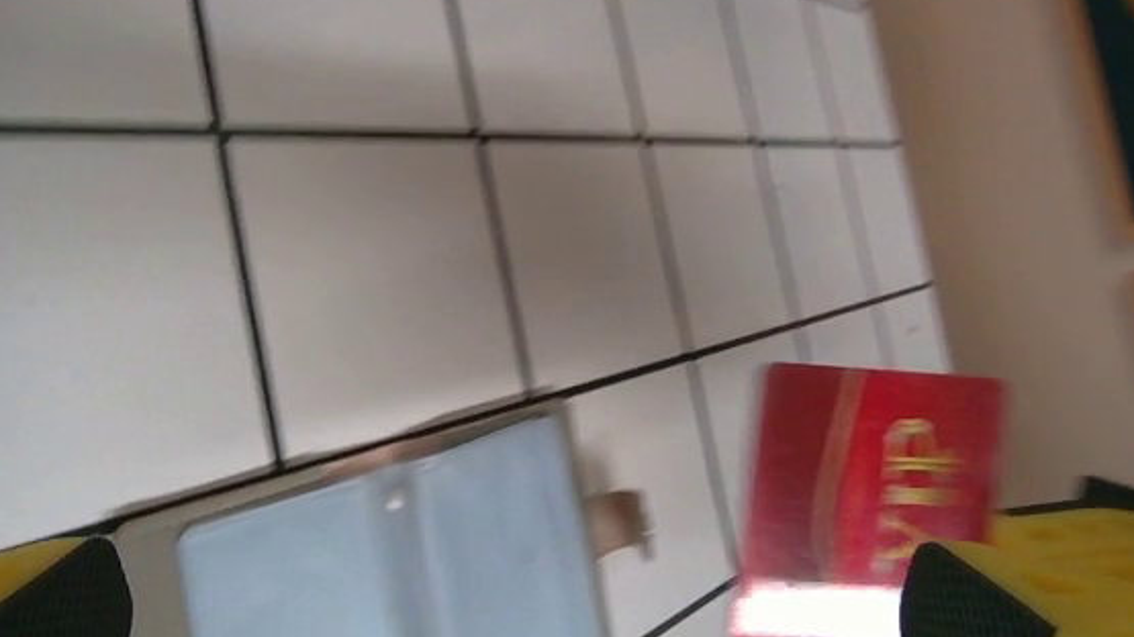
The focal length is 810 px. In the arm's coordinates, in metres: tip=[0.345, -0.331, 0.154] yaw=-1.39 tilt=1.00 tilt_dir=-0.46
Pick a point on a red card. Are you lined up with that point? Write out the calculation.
Red card: pixel (865, 546)
Where the gripper would land if it went straight down: (114, 543)
Gap right in the picture ≈ 0.087 m
Gap up in the picture ≈ 0.001 m
Picture right, in the arm's axes = (cos(yaw), sin(yaw)) = (cos(-1.39), sin(-1.39)) = (0.180, -0.984)
Picture up, in the arm's axes = (-sin(yaw), cos(yaw)) = (0.984, 0.180)
Move = gap right * picture right + gap up * picture up = 0.087 * (0.180, -0.984) + 0.001 * (0.984, 0.180) = (0.017, -0.085) m
New position = tip + move = (0.345, -0.331) + (0.017, -0.085) = (0.362, -0.416) m
Length of the move = sqrt(0.017^2 + (-0.085)^2) = 0.087 m
Lined up (within 0.02 m)? 0.087 >= 0.02, so no
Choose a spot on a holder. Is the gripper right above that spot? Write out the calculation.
Holder: pixel (374, 597)
Where the gripper would land if it went straight down: (114, 543)
Gap right in the picture ≈ 0.070 m
Gap up in the picture ≈ -0.016 m
Picture right, in the arm's axes = (cos(yaw), sin(yaw)) = (cos(-1.39), sin(-1.39)) = (0.180, -0.984)
Picture up, in the arm's axes = (-sin(yaw), cos(yaw)) = (0.984, 0.180)
Move = gap right * picture right + gap up * picture up = 0.070 * (0.180, -0.984) + (-0.016) * (0.984, 0.180) = (-0.003, -0.072) m
New position = tip + move = (0.345, -0.331) + (-0.003, -0.072) = (0.342, -0.403) m
Length of the move = sqrt((-0.003)^2 + (-0.072)^2) = 0.072 m
Lined up (within 0.02 m)? 0.072 >= 0.02, so no
